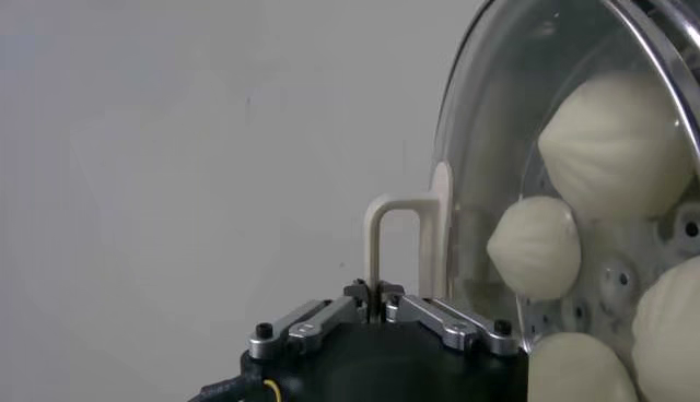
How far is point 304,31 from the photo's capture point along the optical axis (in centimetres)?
47.9

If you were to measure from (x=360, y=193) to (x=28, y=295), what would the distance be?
51.6 cm

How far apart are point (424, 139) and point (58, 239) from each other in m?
0.549

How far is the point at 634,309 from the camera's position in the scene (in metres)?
0.190

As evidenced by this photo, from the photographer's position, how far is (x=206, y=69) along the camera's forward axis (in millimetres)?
492

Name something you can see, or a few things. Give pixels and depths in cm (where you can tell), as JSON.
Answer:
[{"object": "baozi", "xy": [618, 142], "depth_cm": 16.1}, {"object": "cover", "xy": [569, 165], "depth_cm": 18.1}, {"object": "white handle", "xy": [372, 246]}]

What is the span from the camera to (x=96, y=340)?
20.89 inches

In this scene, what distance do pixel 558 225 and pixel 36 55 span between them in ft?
2.219

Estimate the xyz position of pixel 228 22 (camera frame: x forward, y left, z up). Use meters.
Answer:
(0.486, 0.171, 0.248)

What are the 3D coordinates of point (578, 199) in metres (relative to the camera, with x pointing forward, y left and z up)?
(0.189, -0.119, 0.003)

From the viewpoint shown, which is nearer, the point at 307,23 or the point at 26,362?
the point at 307,23

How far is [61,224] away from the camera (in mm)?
519

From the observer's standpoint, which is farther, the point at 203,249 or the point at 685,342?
the point at 203,249

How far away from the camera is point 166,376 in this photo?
53.0 cm

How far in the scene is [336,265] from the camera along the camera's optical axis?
1.671 feet

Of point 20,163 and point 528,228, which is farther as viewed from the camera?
point 20,163

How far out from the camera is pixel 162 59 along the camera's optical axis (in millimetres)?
494

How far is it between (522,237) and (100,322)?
0.588 meters
